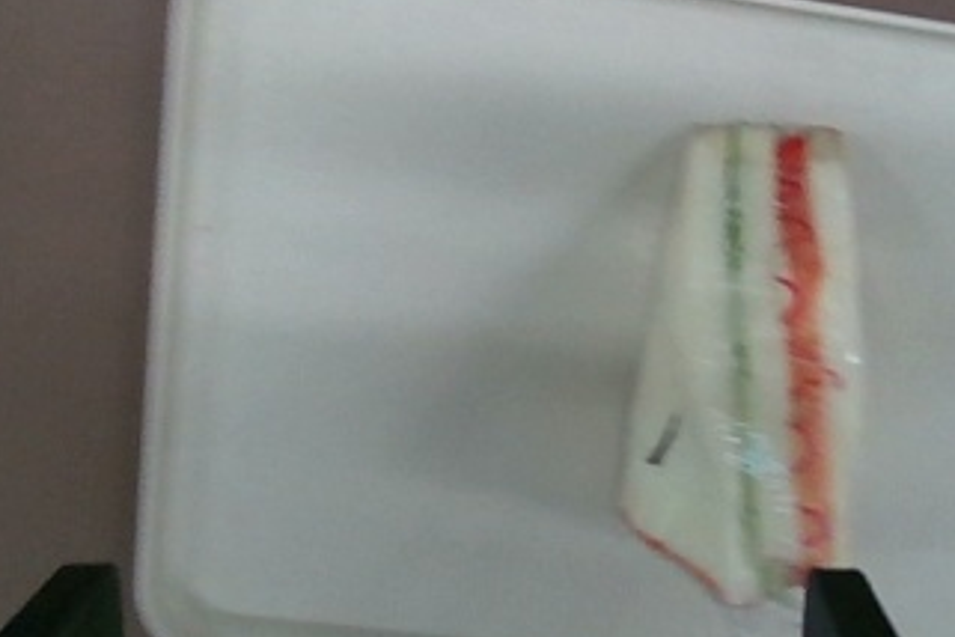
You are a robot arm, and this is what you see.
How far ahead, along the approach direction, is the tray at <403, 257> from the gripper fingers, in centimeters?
22.1

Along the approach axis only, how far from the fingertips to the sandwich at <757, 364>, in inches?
5.8

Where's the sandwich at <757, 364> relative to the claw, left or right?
right

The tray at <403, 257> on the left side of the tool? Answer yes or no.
Yes.

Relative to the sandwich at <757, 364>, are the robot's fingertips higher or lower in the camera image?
Lower.

